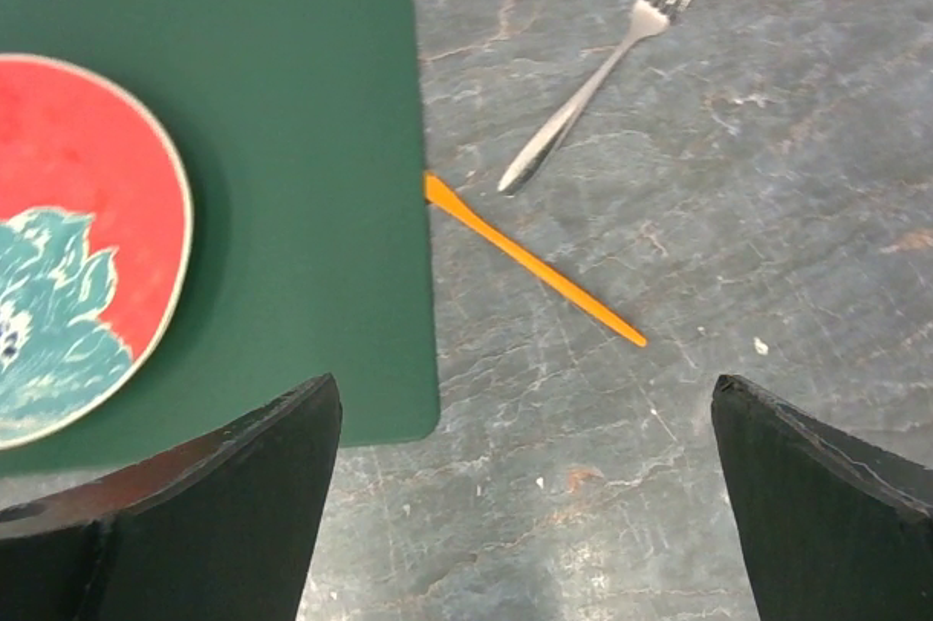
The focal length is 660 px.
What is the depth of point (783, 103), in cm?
39.7
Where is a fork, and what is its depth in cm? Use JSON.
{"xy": [658, 6], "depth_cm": 40.6}
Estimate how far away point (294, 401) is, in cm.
12.4
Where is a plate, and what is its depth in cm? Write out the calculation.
Pixel: (37, 184)
Edge pixels: (39, 57), (39, 438)
Size in pixels = 438 - 57 = 381 px
True size: about 20.9 cm
Depth = focal length * true size / size in pixels = 660 * 20.9 / 381 = 36.2 cm
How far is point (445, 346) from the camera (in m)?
0.37
